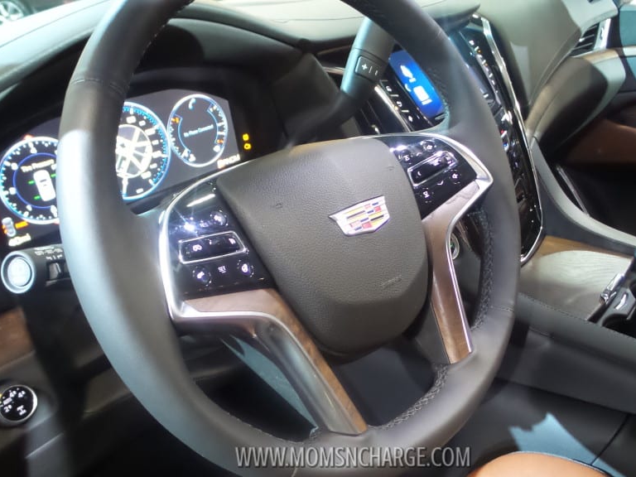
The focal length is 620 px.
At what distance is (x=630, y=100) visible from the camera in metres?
2.17

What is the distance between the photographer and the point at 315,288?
76 centimetres

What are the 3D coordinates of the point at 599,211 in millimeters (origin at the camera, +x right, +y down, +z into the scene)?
(965, -92, 2095)

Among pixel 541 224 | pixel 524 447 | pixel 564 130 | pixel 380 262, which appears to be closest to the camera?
pixel 380 262

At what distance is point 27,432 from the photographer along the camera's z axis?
90cm

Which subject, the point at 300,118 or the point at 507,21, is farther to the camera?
the point at 507,21

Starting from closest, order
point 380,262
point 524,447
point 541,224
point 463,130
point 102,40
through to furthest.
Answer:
point 102,40, point 380,262, point 463,130, point 524,447, point 541,224

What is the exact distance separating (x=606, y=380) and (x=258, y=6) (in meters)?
1.08

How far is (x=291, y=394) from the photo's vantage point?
2.47 ft

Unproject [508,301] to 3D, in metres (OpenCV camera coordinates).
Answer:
(0.27, 0.09, 0.87)

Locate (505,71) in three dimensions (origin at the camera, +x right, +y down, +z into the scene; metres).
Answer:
(0.50, -0.44, 1.63)

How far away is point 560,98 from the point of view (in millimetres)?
1887

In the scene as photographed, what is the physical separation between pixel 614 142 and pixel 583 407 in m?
1.22

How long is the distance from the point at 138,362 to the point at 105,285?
8 cm

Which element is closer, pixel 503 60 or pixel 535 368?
pixel 535 368

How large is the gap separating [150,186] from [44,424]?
406 millimetres

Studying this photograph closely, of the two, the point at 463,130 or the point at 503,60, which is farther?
the point at 503,60

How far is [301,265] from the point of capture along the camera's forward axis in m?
0.76

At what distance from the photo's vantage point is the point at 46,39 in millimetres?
842

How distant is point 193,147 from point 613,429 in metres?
0.97

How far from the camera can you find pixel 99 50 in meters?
0.62

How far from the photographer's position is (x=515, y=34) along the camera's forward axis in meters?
1.71

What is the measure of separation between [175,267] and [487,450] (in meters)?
0.80
